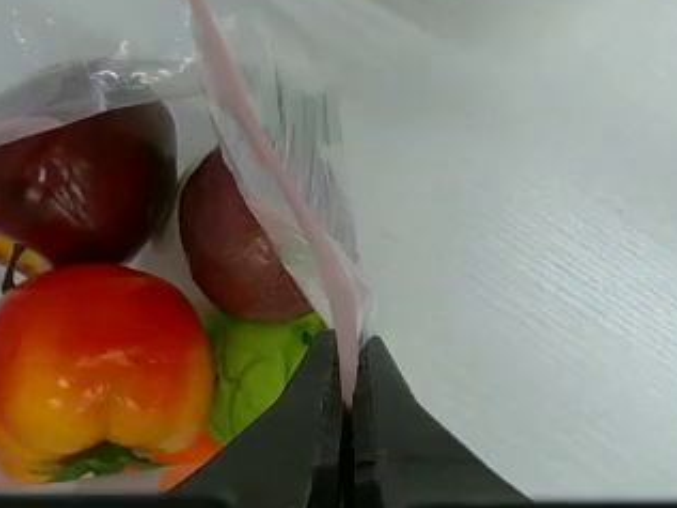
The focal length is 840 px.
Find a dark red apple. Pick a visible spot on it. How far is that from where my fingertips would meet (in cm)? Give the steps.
Where the fingertips would meet: pixel (355, 359), depth ≈ 14.9 cm
Dark red apple: pixel (238, 270), depth ≈ 27.5 cm
Ahead = object depth - fingertip depth = 27.5 - 14.9 = 12.6 cm
Right of the fingertips ≈ -4.0 cm
Down from the fingertips ≈ -1.3 cm
Distance = sqrt(ahead^2 + right^2 + down^2) = sqrt(12.6^2 + (-4.0)^2 + (-1.3)^2) = 13.3 cm
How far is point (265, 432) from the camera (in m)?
0.098
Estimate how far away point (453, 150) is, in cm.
39.9
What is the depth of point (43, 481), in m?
0.265
